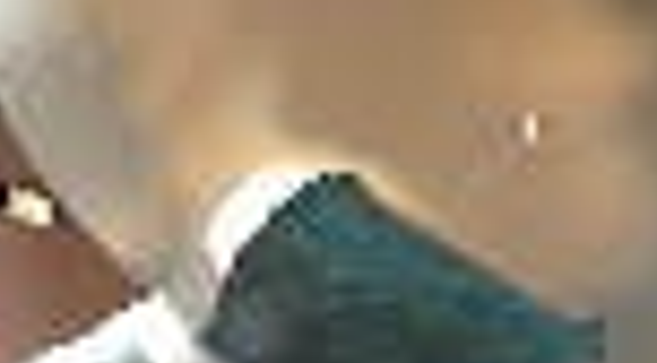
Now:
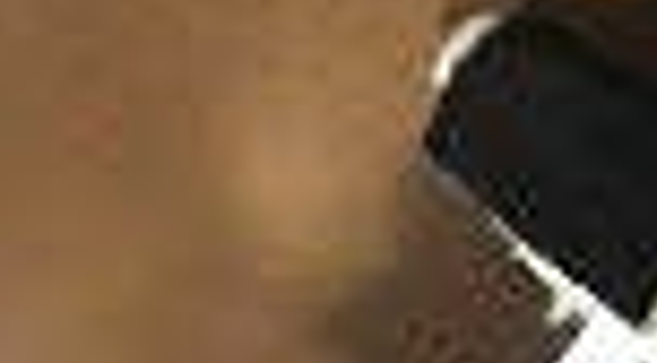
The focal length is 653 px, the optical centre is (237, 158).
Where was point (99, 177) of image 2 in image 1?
out of view
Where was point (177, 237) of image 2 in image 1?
out of view
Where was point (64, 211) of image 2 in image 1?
out of view
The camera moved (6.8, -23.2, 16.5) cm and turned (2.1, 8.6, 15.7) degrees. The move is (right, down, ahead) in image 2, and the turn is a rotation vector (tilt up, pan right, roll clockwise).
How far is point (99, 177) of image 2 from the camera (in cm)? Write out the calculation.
In image 1: out of view, so can't triangulate
Depth ≈ 9.4 cm
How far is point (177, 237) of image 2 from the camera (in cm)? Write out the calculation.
In image 1: out of view, so can't triangulate
Depth ≈ 9.2 cm
